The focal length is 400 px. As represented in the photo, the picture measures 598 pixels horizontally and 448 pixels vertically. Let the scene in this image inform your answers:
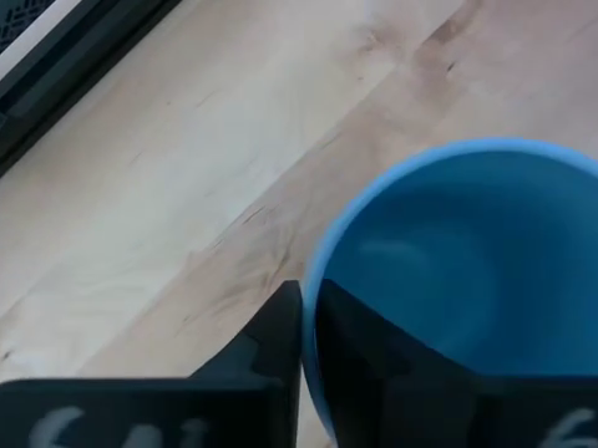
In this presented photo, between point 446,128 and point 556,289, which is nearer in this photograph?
point 556,289

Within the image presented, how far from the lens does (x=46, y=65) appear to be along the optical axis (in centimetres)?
16.7

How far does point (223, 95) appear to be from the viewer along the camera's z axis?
0.612ft

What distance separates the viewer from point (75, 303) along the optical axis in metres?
0.180

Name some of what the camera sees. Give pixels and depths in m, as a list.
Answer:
- mug [464,274]: 0.150 m

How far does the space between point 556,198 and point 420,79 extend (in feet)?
0.320

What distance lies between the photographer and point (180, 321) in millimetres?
180

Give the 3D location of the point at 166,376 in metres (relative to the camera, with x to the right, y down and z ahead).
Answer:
(-0.061, 0.070, 0.179)

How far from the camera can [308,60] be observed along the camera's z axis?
0.188 metres

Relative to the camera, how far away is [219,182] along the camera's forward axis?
0.604ft

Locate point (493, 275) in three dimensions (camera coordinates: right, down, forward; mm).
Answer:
(67, 18, 144)

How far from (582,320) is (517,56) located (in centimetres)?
12.5

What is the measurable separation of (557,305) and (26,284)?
21.3 centimetres

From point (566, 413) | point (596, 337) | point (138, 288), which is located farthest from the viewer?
point (138, 288)

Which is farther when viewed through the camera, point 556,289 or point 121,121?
point 121,121

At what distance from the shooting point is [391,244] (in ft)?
0.499

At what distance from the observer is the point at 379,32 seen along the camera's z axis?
0.189 meters

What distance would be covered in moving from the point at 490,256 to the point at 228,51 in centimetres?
14.2
